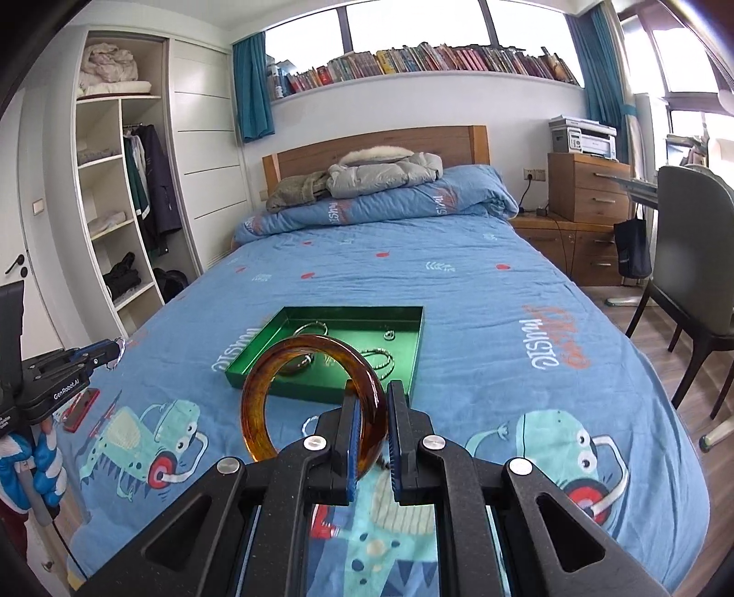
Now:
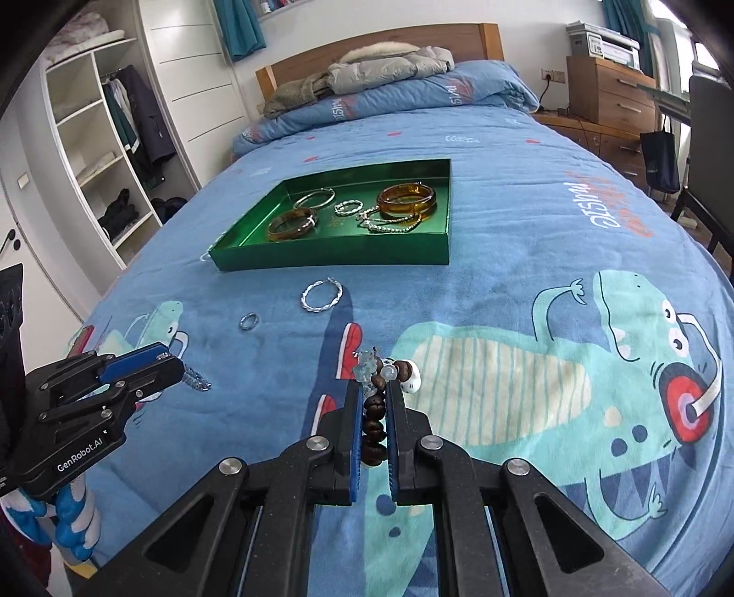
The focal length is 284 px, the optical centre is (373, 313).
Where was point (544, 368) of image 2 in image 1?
hidden
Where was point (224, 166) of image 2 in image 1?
[224, 251]
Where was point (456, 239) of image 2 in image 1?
[418, 388]
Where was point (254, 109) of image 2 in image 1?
[257, 195]
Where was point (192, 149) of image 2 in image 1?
[197, 227]
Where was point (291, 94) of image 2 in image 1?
[293, 192]
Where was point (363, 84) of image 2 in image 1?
[358, 190]
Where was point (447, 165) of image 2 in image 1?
[420, 311]
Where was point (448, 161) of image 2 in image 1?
[422, 307]
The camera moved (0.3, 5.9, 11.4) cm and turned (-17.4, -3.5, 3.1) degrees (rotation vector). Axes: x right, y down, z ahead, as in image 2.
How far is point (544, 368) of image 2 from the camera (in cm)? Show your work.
In image 1: hidden, so can't triangulate
Estimated depth ≈ 16.8 cm
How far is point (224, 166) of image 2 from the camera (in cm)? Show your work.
In image 1: (224, 251)
Lens distortion: too large to triangulate
Estimated depth ≈ 147.1 cm
